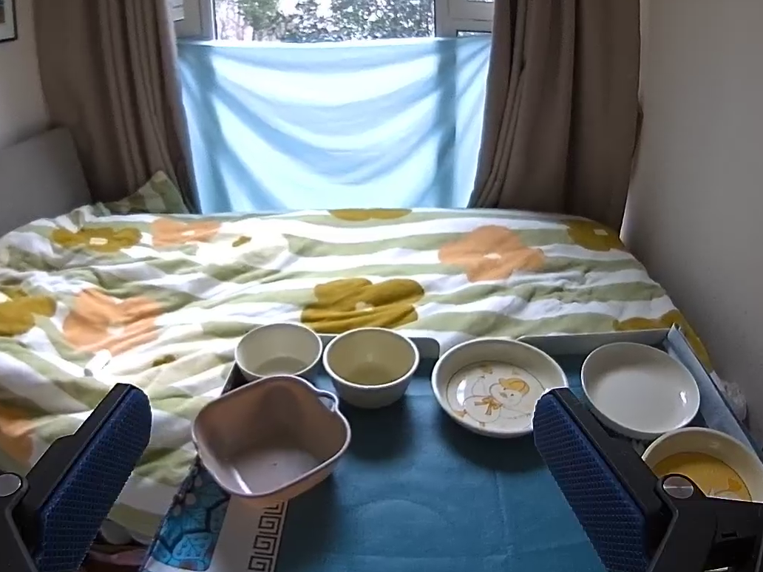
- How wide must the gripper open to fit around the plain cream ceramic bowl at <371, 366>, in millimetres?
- I'd put it at 112 millimetres.
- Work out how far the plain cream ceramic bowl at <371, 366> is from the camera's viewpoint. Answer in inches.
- I'd estimate 22.6 inches.
